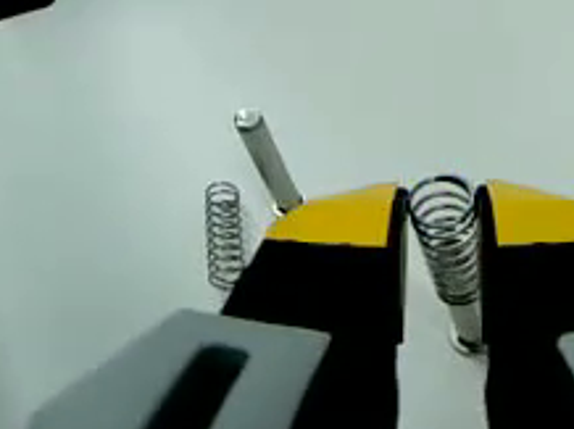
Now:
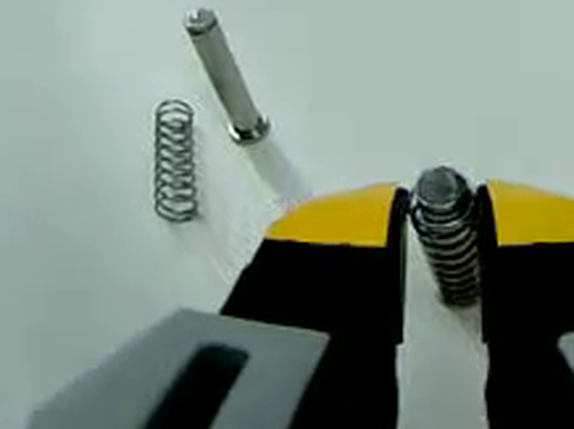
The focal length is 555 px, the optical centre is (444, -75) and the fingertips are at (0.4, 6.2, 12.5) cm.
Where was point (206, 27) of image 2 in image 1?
[254, 126]
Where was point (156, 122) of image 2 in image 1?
[206, 202]
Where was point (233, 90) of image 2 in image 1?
[277, 178]
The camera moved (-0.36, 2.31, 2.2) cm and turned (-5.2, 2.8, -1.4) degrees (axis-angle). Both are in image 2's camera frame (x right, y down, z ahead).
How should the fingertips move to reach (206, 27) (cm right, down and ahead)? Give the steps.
In image 1: (254, 126)
Lens distortion: too large to triangulate
Depth ≈ 16.9 cm
Right of the camera ≈ -7.9 cm
Down from the camera ≈ 3.4 cm
Offset = (right, down, depth) − fingertips = (-7.9, 3.4, 16.9) − (0.4, 6.2, 12.5) = (-8.3, -2.8, 4.4) cm
Between the fingers? no
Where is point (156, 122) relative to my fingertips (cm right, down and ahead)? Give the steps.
In image 1: (206, 202)
Lens distortion: large, but it has little effect on this depth
Without the rotation = (206, 202) rotated by (5.2, -2.8, 1.4) degrees = (177, 141)
Shift in x = 177 − 156 = 21 px
Pixels from centre = 177 − 444 = -267 px
Depth = (focal length × move right − pixels from centre × move ahead) ÷ shift = (555 × (-0.36) − (-267) × 2.2) ÷ 21 = (-199.8 − (-587.4)) ÷ 21 = 387.6 ÷ 21 = 18.5 cm
Right of the camera ≈ -11.2 cm
Down from the camera ≈ 7.6 cm
Offset = (right, down, depth) − fingertips = (-11.2, 7.6, 18.5) − (0.4, 6.2, 12.5) = (-11.6, 1.4, 6.0) cm
Between the fingers? no
